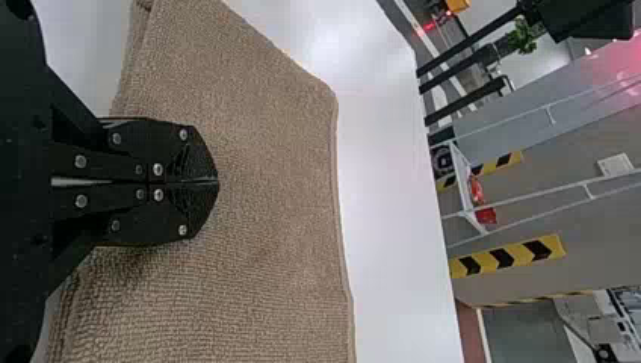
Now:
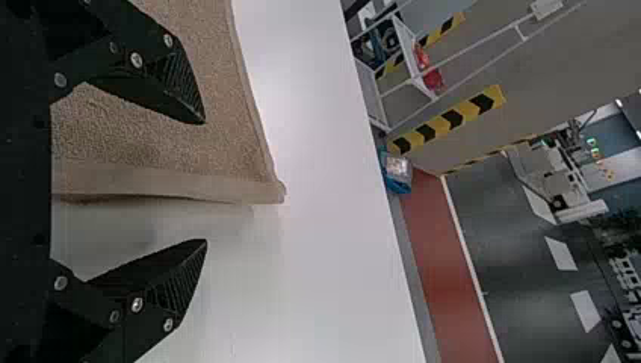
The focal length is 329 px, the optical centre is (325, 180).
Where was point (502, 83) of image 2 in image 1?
[561, 234]
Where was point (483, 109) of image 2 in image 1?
[537, 257]
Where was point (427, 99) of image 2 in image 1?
[475, 232]
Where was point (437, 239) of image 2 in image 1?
out of view
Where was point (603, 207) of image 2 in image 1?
out of view
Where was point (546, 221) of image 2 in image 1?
out of view
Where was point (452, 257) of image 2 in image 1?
out of view
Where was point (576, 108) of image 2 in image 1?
out of view
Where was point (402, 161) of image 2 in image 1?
hidden
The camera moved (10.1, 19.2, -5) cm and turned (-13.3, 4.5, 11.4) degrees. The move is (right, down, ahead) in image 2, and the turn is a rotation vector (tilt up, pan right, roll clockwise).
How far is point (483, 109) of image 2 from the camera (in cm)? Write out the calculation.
Match in image 1: (537, 257)
Lens distortion: small
With the camera's turn undone = (537, 257) rotated by (13.3, -4.5, -11.4) degrees = (503, 140)
Disparity in y = 140 - 109 = 31 px
Pixels from centre = 140 - 180 = -40 px
Depth = (focal length * move down - pixels from centre * move ahead) / disparity = (329 * 19.2 - (-40) * (-5)) / 31 = (6316.8 - 200) / 31 = 6116.8 / 31 = 197.3 cm
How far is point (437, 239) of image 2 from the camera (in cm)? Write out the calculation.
Match in image 1: out of view, so can't triangulate
Estimated depth ≈ 257.2 cm
